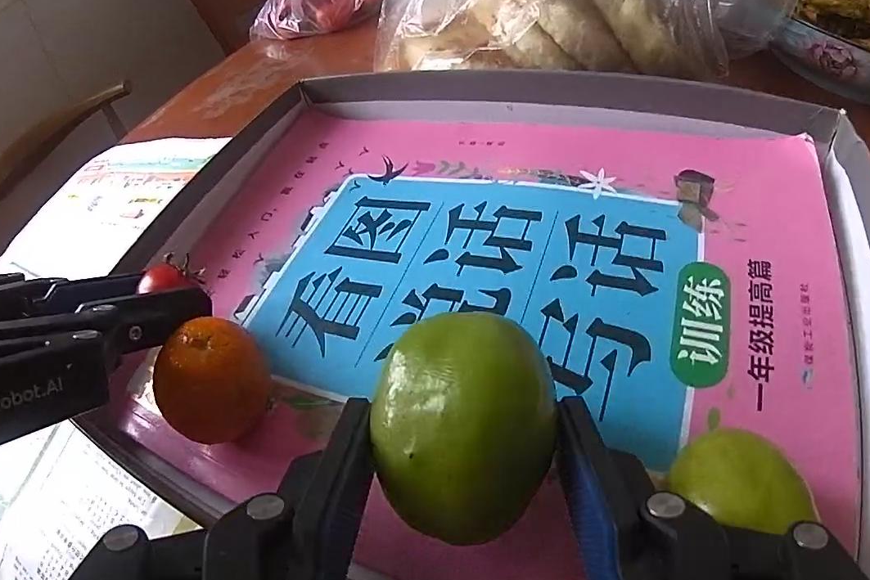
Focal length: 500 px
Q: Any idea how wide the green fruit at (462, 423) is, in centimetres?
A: The real width of the green fruit at (462, 423) is roughly 4.0 centimetres.
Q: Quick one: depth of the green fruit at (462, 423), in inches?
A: Relative to the camera, the green fruit at (462, 423) sits at a depth of 3.7 inches.
